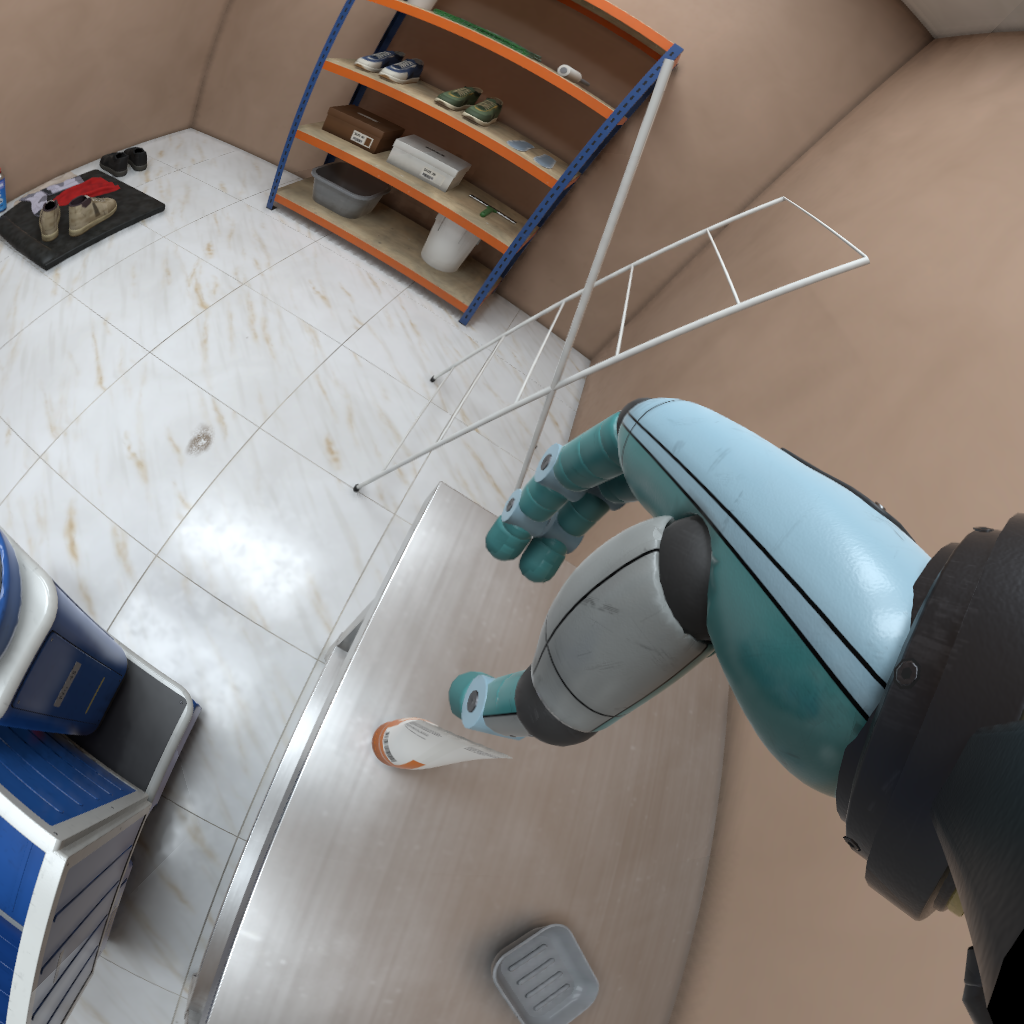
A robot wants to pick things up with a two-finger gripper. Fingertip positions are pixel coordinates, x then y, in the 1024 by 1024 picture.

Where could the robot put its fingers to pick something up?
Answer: [[434, 714], [464, 775]]

